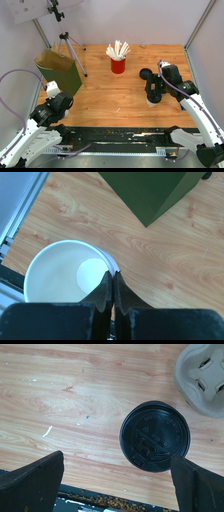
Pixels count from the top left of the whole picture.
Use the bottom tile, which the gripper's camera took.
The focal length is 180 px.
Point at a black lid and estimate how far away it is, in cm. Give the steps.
Location: (155, 435)
Edge pixels: (127, 459), (180, 414)
Apparent size = √((180 - 127)² + (459 - 414)²) = 70 px
Actual size ≈ 8.4 cm
Distance = focal length · actual size / apparent size = 180 · 8.4 / 70 = 21.6 cm
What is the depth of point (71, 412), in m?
0.359
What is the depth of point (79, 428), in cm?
36.2
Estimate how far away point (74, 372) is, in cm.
34.4
